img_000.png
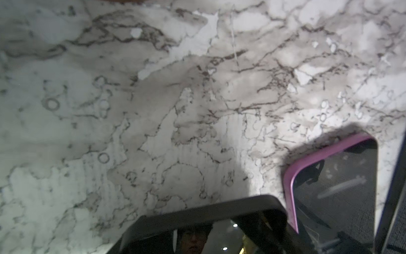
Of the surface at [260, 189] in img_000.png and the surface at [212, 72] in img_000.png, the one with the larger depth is the surface at [260, 189] in img_000.png.
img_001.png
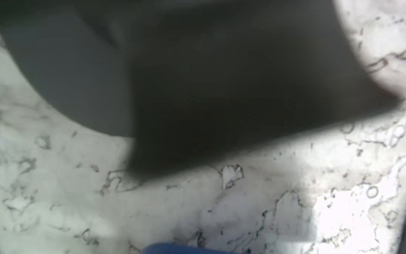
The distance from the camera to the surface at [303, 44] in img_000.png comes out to 8.8 centimeters.
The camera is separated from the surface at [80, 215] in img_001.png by 9.7 centimeters.
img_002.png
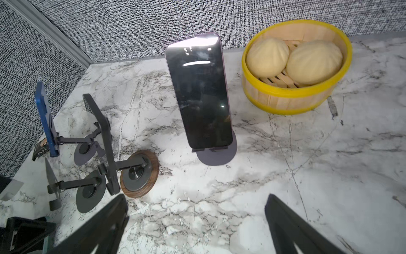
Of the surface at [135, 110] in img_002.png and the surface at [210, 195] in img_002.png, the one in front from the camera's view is the surface at [210, 195] in img_002.png.
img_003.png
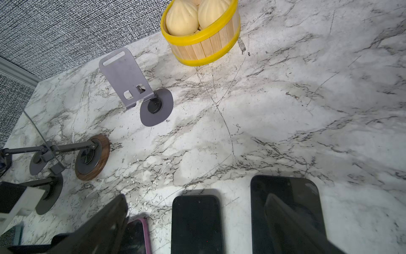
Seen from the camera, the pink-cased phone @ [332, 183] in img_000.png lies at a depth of 10.8 centimeters.
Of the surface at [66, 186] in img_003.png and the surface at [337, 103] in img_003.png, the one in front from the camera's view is the surface at [337, 103] in img_003.png.
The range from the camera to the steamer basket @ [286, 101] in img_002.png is 23.8 centimeters.
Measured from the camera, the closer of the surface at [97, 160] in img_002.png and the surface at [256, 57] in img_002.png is the surface at [256, 57] in img_002.png.
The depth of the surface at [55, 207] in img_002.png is 27.0 centimeters.
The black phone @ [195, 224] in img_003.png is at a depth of 19.3 centimeters.
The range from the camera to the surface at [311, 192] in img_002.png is 21.1 centimeters.
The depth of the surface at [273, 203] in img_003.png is 8.7 centimeters.
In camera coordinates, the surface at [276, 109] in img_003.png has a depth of 21.9 centimeters.
